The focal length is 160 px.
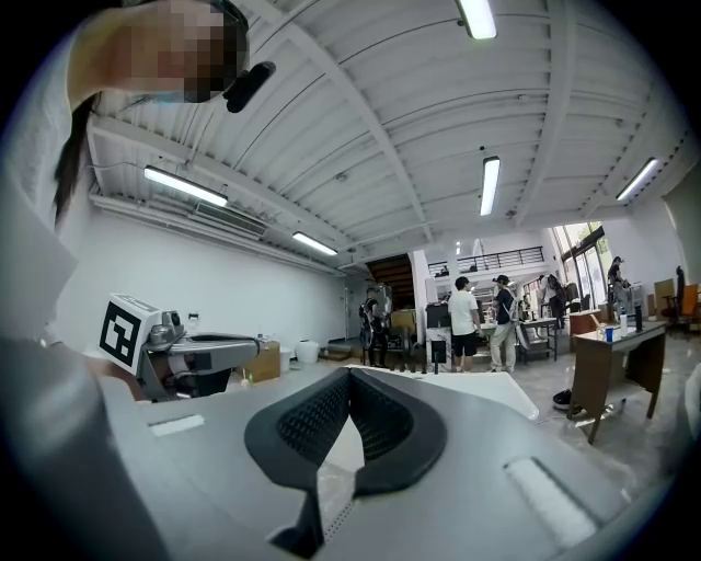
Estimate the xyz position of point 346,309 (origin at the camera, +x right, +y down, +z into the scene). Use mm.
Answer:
(-138, 864, 5549)

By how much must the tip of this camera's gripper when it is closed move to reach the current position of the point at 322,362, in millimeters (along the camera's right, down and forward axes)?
(-665, 1815, 3626)

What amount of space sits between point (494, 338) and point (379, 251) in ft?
9.79

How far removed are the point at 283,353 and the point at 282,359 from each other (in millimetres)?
130

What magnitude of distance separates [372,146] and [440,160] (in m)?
0.84

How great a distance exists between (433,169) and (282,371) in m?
4.09

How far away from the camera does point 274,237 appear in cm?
332.5

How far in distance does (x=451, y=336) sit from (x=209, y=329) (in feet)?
13.97

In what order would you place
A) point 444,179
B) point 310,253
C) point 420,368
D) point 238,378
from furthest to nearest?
1. point 310,253
2. point 420,368
3. point 238,378
4. point 444,179

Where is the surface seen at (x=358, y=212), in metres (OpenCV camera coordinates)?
(0.135, -1.222, 2.691)

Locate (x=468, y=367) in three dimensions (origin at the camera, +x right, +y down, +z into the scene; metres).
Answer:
(1.756, 1.252, 2.031)

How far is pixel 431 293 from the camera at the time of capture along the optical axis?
465.2cm

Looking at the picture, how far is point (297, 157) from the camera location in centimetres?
156.7

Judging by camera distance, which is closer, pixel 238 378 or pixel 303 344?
pixel 238 378

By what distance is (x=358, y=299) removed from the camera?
5873 millimetres

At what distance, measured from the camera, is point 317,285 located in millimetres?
4737

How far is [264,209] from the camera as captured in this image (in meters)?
2.42

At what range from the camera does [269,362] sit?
2507 millimetres

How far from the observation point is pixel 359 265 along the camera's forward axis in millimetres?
4914

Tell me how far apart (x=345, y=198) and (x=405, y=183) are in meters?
0.92

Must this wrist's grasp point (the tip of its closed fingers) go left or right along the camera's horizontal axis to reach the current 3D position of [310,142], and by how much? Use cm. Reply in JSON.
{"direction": "left", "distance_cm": 41.3}

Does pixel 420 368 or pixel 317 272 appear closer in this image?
pixel 420 368

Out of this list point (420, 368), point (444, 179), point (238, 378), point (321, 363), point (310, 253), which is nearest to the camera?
point (444, 179)

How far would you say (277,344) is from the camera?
268.3 centimetres

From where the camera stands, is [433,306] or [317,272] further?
[317,272]

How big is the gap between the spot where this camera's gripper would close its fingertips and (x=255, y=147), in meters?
2.21

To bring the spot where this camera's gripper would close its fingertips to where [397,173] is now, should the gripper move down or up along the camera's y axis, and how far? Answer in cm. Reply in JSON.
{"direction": "up", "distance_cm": 132.8}
